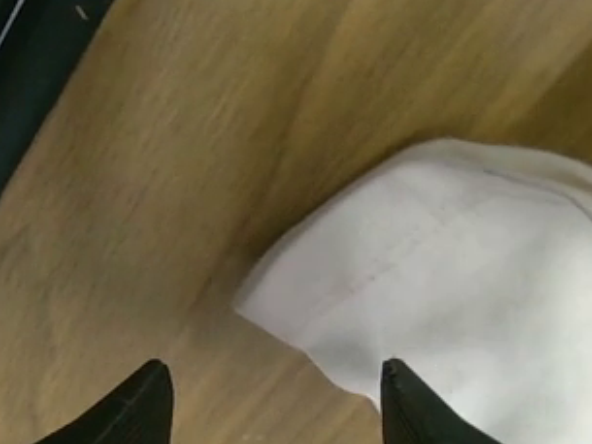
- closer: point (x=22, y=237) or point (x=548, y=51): point (x=548, y=51)
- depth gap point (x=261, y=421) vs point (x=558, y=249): 3 centimeters
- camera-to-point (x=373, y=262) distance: 15 centimeters
